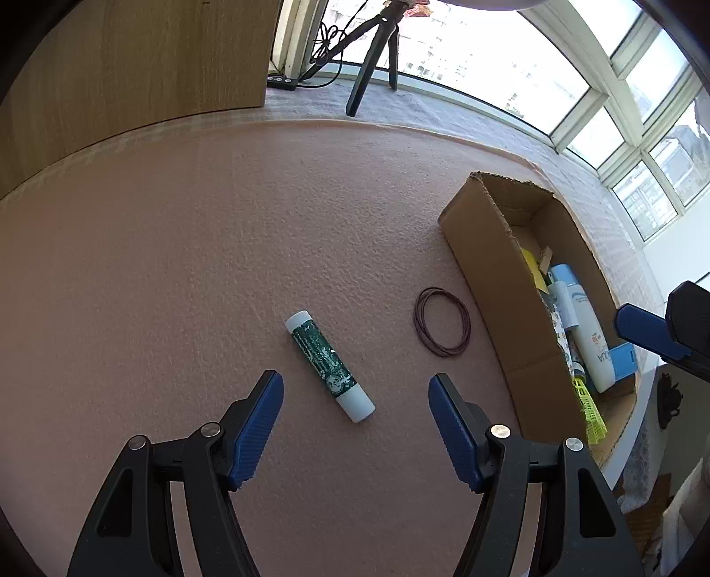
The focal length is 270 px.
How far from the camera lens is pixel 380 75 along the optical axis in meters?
0.379

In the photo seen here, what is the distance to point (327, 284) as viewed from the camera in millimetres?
183

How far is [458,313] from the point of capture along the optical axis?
0.674 ft

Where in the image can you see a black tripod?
(373, 58)

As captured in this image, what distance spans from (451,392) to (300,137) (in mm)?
274

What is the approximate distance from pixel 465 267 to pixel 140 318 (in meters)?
0.248

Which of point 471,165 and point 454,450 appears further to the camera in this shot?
point 471,165

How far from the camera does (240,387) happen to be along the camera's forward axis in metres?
0.140

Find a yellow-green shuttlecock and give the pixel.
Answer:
[588, 406]

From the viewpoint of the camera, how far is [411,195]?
0.818 ft

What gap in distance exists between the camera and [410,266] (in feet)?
0.689

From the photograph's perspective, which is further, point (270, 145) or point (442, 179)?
point (442, 179)

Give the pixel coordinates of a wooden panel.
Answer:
(133, 71)

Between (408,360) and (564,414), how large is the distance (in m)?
0.121

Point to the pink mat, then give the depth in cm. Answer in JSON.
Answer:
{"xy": [178, 266], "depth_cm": 15.6}

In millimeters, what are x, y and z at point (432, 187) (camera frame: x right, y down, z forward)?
(82, -124, 267)

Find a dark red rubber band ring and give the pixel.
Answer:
[442, 322]

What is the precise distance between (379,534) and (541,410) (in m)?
0.140

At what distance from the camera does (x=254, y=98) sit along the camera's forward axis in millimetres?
247

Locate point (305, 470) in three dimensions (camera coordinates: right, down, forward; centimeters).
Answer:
(-2.8, 9.4, 13.0)

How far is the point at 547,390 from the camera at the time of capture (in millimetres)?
150

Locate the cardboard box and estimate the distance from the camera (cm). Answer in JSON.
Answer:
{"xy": [493, 249], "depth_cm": 18.2}

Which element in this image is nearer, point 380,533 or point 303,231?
point 380,533
